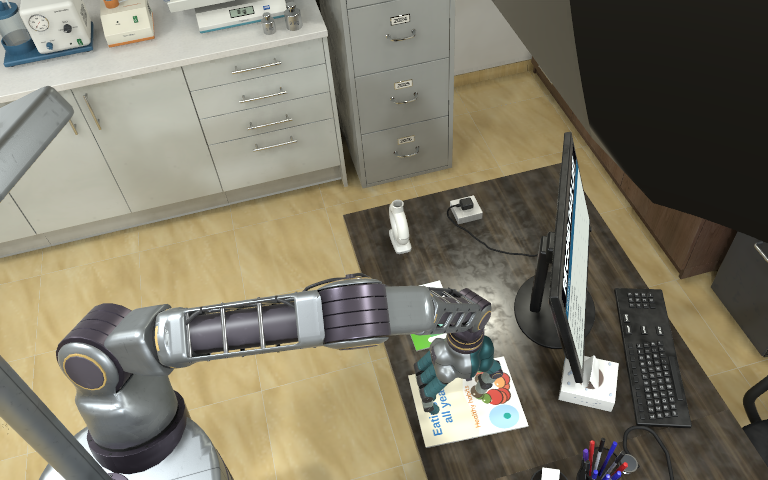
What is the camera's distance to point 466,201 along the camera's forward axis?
7.318 feet

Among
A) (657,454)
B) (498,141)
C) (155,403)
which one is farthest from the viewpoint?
(498,141)

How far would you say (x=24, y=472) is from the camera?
2570mm

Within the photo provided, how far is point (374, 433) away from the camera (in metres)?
2.587

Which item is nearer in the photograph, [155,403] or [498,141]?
[155,403]

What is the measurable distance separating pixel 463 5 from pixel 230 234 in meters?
1.666

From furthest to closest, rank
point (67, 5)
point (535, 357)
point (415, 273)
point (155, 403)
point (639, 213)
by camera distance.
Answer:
point (639, 213)
point (67, 5)
point (415, 273)
point (535, 357)
point (155, 403)

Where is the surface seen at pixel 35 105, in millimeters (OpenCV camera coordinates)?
(-331, -128, 656)

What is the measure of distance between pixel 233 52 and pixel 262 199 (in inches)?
35.48

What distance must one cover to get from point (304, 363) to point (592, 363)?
1353mm

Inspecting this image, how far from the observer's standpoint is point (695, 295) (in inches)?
114.30

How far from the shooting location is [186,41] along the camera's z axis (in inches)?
108.31

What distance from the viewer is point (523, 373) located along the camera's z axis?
6.146 ft

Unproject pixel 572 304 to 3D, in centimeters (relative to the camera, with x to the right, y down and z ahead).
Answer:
(45.5, 15.6, 166.9)

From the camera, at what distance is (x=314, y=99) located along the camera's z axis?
9.905ft

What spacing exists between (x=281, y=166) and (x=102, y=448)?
82.33 inches

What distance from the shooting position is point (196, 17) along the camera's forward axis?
2753 mm

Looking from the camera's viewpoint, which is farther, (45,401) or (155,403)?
(45,401)

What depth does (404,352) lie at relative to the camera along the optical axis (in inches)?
76.34

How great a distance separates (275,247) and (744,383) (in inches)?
80.03

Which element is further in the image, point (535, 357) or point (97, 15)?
point (97, 15)

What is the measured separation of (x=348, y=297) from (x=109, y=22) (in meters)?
2.140

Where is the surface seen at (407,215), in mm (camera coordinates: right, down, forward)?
(78, -81, 2280)
